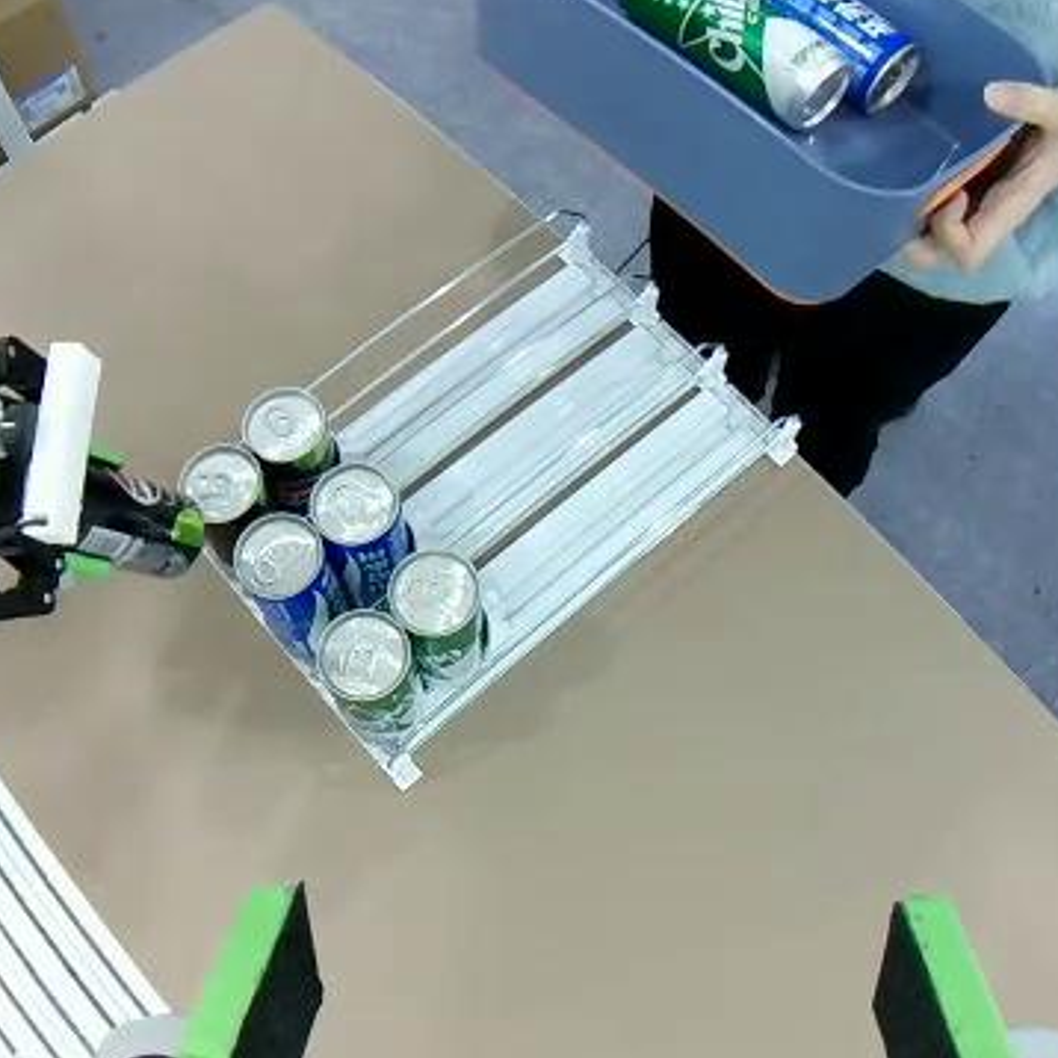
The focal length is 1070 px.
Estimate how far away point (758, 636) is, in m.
0.74
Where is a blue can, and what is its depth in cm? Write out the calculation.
Pixel: (356, 503)
Opposite edges: (329, 550), (404, 515)
Apparent size = sqrt((404 - 329)^2 + (550 - 515)^2) = 83 px
Real size ≈ 4.8 cm
Depth = focal length * real size / apparent size = 1070 * 4.8 / 83 = 61.9 cm
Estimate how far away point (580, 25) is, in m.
0.51
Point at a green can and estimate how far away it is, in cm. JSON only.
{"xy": [716, 19], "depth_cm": 53.6}
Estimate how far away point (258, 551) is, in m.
0.59
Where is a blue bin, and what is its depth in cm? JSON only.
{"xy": [814, 208], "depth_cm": 49.0}
